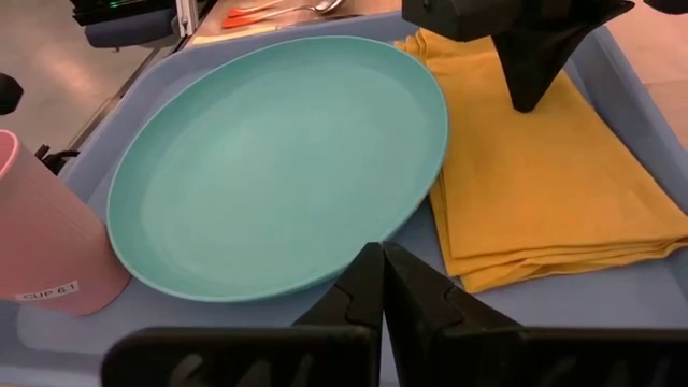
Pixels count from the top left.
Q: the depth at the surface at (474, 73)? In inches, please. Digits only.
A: 11.2
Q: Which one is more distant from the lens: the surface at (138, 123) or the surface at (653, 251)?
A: surface at (138, 123)
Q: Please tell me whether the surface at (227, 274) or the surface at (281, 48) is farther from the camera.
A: surface at (281, 48)
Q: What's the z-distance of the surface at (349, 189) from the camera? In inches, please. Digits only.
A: 9.4
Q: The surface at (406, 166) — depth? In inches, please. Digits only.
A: 9.2
